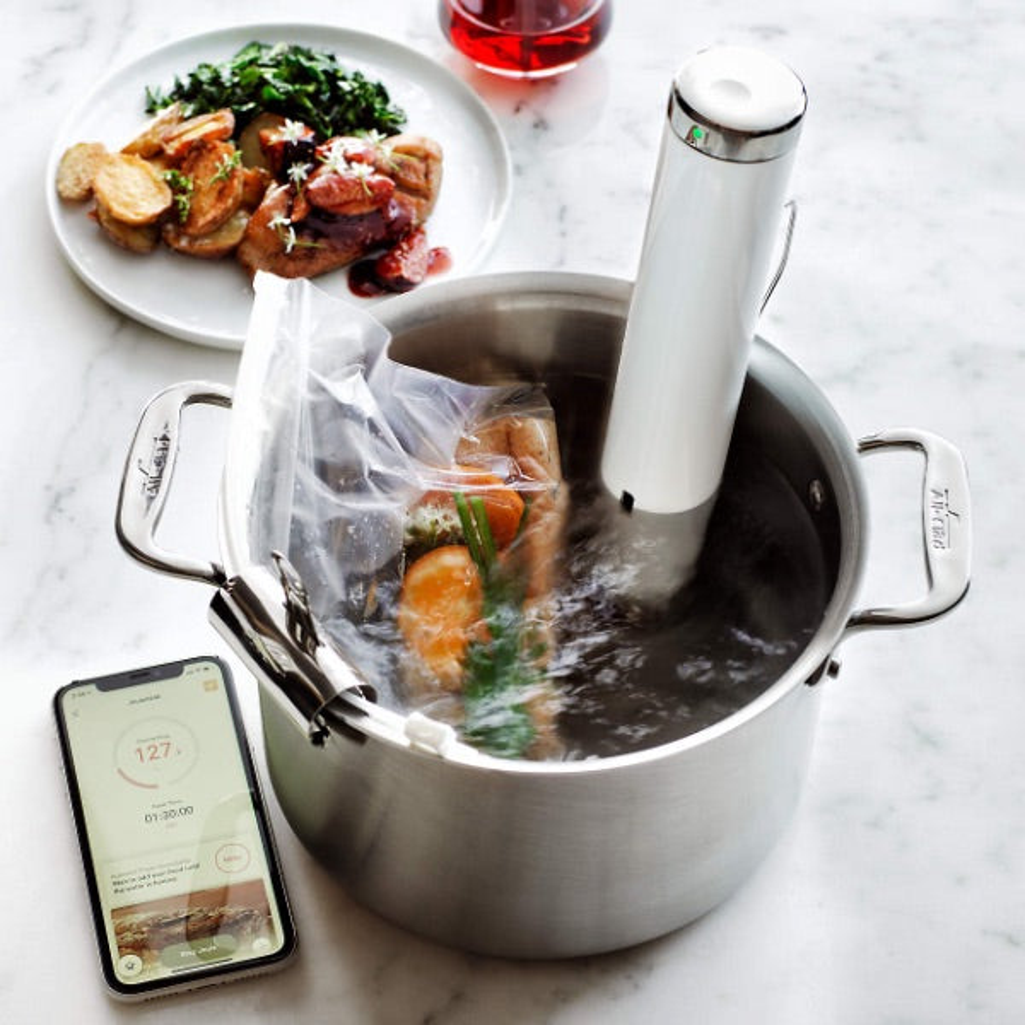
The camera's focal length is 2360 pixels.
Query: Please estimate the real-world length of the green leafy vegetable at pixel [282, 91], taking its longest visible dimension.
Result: Roughly 13.1 centimetres
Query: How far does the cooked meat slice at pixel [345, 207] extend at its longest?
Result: Roughly 10.9 centimetres
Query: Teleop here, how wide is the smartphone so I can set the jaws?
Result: Roughly 7.7 centimetres
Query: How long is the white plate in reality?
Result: Roughly 23.3 centimetres
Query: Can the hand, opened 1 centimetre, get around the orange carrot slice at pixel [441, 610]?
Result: No
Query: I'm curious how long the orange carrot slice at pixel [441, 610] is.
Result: Roughly 5.7 centimetres
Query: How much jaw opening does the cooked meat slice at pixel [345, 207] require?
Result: Roughly 7.5 centimetres
